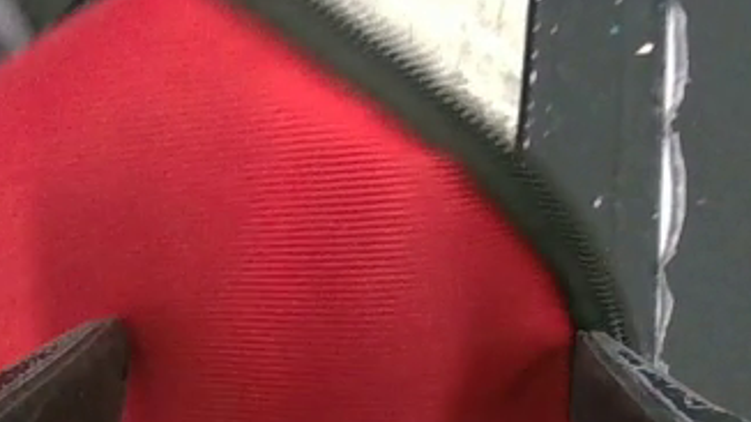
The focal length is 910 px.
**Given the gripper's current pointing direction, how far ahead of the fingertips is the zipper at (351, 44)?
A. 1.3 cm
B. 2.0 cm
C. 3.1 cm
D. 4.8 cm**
C

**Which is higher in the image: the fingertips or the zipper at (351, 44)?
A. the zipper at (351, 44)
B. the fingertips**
A

